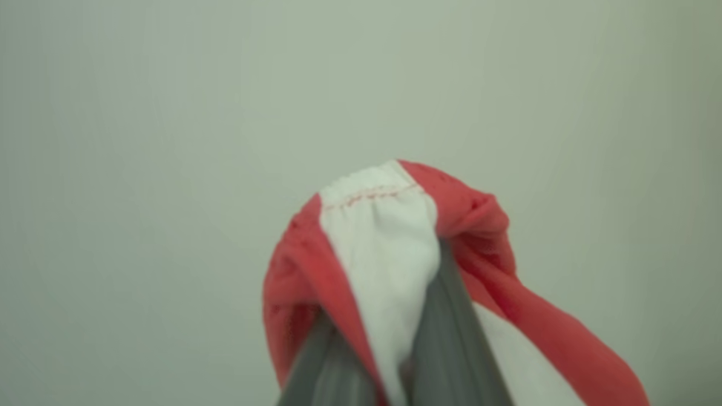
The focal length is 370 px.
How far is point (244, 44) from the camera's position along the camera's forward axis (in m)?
0.631

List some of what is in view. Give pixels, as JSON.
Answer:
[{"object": "shorts", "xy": [469, 216]}]

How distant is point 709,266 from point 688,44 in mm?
449

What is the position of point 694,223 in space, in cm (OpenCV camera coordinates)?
(66.9, 4.1, 68.5)

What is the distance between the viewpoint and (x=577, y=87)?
0.676m

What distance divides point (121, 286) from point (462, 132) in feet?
2.295

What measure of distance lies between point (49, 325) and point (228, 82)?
56.0cm

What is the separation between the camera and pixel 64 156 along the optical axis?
25.59 inches

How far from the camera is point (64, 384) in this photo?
26.90 inches

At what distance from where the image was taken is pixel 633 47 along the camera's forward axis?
676 mm

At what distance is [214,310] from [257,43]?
49.1cm

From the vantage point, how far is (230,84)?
0.640 meters

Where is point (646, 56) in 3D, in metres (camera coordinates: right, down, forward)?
(0.557, -0.287, 0.678)

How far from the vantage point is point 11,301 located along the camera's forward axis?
683mm

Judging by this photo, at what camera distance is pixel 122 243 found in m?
0.701
